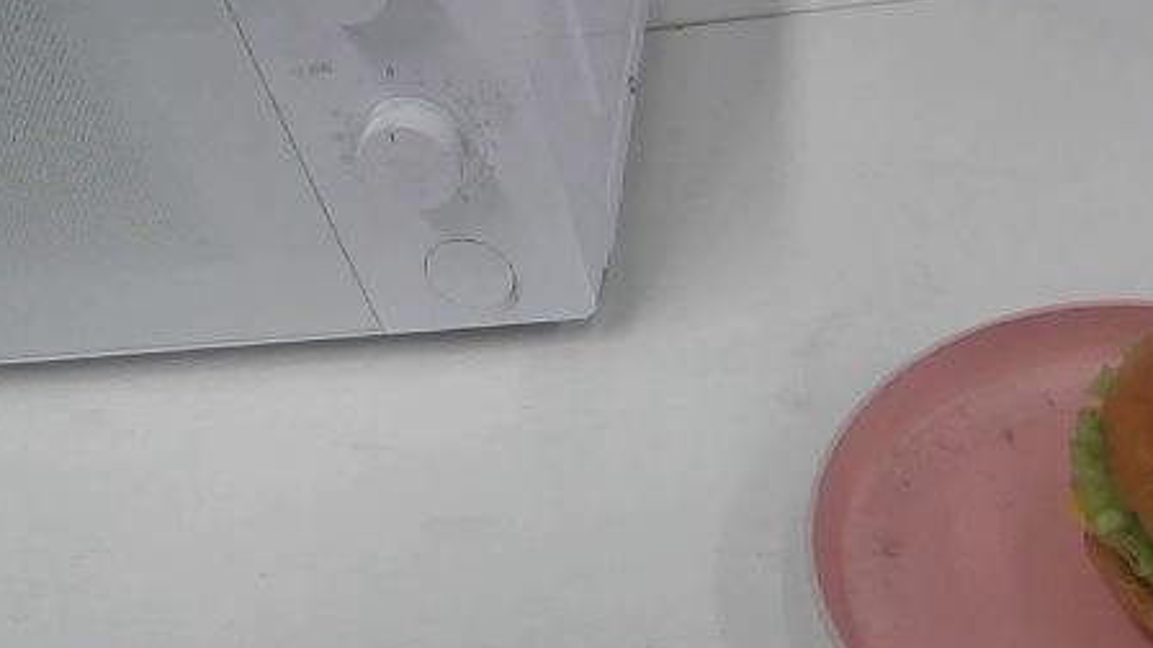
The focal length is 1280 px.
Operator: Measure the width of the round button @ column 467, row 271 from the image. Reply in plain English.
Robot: Measured across, the round button @ column 467, row 271 comes to 0.035m.
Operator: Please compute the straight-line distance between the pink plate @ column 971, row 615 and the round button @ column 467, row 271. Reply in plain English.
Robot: The real-world distance between the pink plate @ column 971, row 615 and the round button @ column 467, row 271 is approximately 0.240m.
